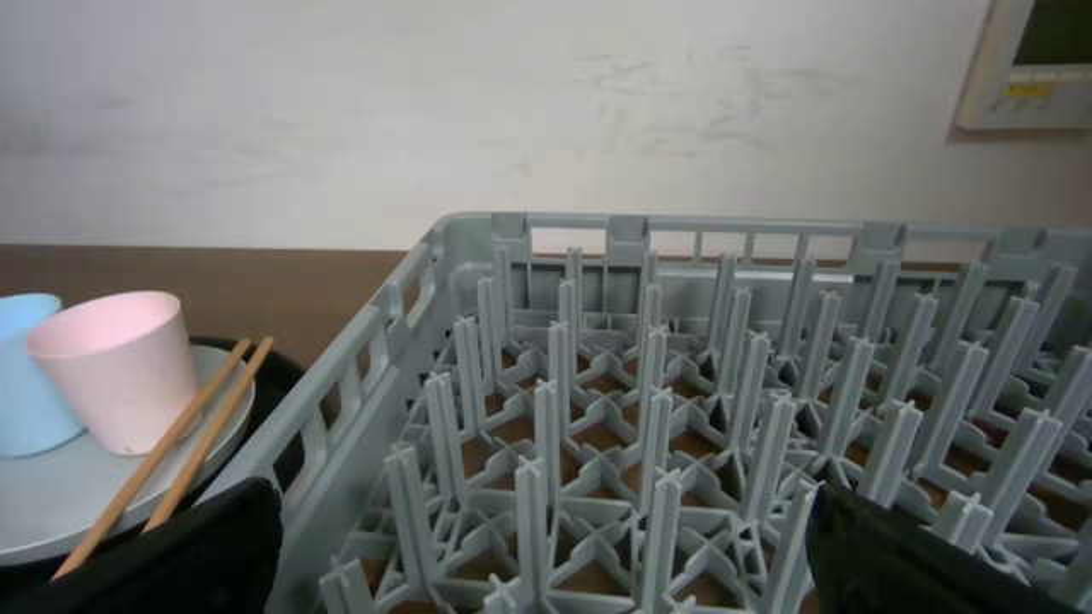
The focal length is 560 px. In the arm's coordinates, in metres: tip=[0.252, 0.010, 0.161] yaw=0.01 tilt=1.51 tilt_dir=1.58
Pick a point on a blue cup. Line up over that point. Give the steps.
Blue cup: at (40, 425)
Where the gripper would land: below the picture
Error right in the picture ~ -0.316 m
Error up in the picture ~ 0.197 m
Picture right, in the arm's axes = (cos(yaw), sin(yaw)) = (cos(0.01), sin(0.01)) = (1.000, 0.010)
Picture up, in the arm's axes = (-sin(yaw), cos(yaw)) = (-0.010, 1.000)
Move = error right * picture right + error up * picture up = -0.316 * (1.000, 0.010) + 0.197 * (-0.010, 1.000) = (-0.318, 0.194) m
New position = tip + move = (0.252, 0.010) + (-0.318, 0.194) = (-0.066, 0.204) m
Distance to move = sqrt((-0.318)**2 + 0.194**2) = 0.373 m
Lined up to begin with (within 0.02 m)? 0.373 >= 0.02, so no
